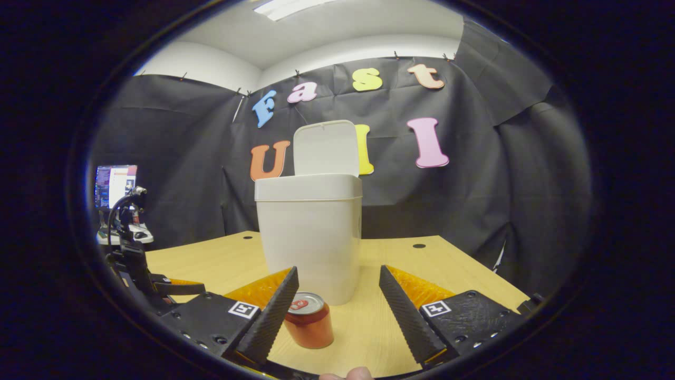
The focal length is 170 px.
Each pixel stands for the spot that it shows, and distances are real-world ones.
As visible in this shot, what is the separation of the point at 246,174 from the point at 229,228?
0.492m

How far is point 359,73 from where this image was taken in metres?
0.826

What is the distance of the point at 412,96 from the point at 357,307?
42.50 inches

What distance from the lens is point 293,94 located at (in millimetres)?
968

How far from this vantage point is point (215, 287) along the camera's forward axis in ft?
0.954

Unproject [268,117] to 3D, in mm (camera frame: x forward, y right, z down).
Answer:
(1026, -526, -648)

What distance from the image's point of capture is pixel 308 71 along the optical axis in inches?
37.26

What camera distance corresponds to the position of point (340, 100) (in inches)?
33.86

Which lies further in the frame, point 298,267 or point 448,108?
point 448,108

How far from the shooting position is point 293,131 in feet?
3.105

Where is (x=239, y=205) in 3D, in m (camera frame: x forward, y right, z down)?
(1.050, -0.723, 0.070)

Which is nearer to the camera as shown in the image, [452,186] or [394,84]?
[452,186]

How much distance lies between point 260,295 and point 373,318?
27.6 centimetres

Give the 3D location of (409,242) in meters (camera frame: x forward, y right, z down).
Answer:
(0.691, 0.312, 0.236)

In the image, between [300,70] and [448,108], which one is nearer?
[448,108]

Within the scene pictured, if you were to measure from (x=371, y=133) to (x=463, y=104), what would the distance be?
0.595 m

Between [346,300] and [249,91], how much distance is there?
6.204 feet

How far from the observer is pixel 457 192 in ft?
2.202

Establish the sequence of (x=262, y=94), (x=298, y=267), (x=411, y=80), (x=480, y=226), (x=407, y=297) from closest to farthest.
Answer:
(x=407, y=297)
(x=298, y=267)
(x=480, y=226)
(x=411, y=80)
(x=262, y=94)

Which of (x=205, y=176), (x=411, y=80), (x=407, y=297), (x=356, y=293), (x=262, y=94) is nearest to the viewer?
(x=407, y=297)

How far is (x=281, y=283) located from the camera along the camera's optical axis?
108 millimetres

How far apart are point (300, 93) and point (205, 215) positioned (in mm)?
1197

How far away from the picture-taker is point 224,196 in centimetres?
107.3
